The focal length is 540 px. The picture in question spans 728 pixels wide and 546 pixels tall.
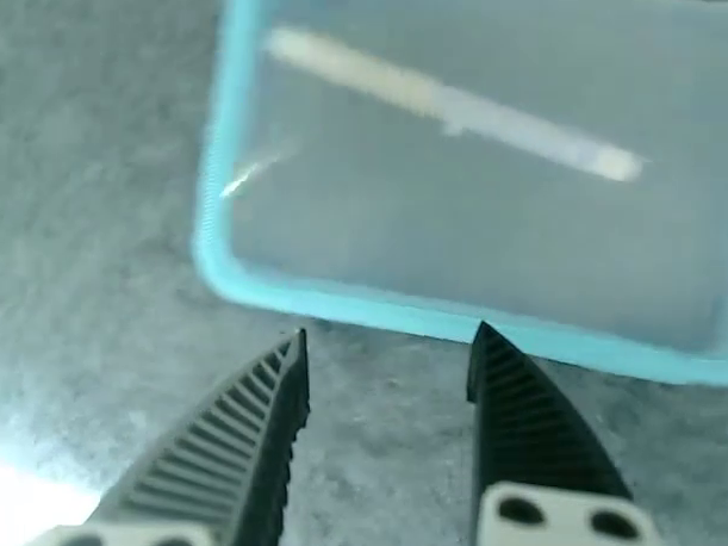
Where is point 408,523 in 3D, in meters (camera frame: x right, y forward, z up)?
(0.018, 0.217, -0.101)

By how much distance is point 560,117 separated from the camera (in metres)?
0.20

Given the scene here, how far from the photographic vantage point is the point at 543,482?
8.2 centimetres

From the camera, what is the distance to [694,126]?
192mm

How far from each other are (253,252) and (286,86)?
2.55 inches

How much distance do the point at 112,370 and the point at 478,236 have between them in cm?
16.0

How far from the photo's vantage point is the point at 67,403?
0.759 ft

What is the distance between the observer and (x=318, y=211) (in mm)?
209

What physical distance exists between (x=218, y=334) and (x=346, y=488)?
0.08 meters

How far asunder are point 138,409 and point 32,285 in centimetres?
6.9

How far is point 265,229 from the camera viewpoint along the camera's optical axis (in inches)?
8.36

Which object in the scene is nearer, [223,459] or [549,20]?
[223,459]

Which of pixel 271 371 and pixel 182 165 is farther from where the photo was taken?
pixel 182 165

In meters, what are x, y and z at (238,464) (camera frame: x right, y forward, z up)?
(-0.020, 0.088, -0.031)

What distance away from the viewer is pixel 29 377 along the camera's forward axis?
23.2 cm

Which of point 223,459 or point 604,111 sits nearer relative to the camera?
point 223,459

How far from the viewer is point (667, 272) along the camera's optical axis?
0.20 metres

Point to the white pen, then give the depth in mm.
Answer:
[450, 104], 200 mm

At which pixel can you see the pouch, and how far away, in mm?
(462, 318), 203 mm
